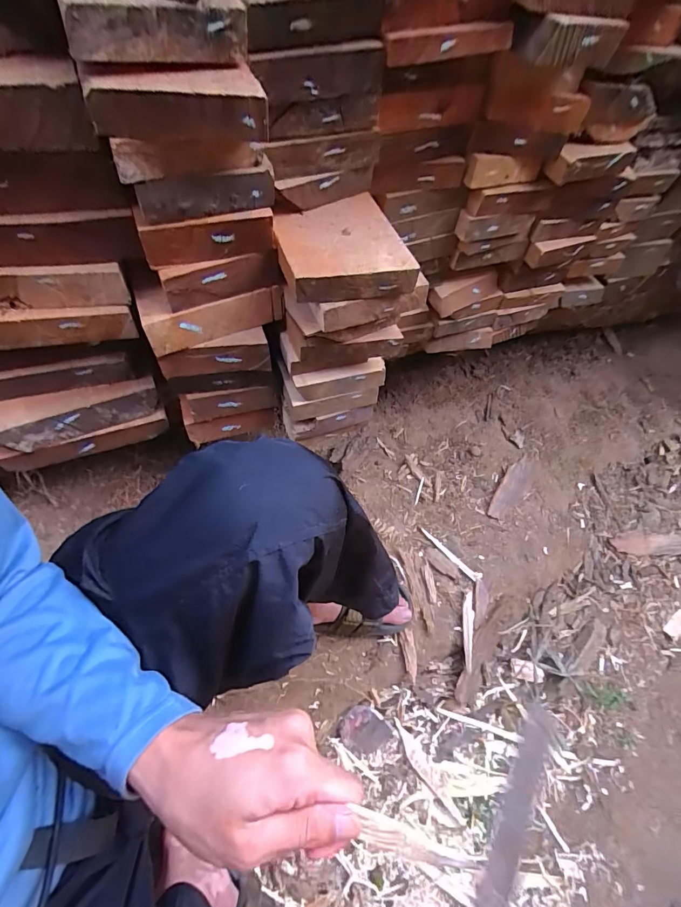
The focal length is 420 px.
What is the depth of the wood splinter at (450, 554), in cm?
78.2
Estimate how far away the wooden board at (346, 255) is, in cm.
42.9
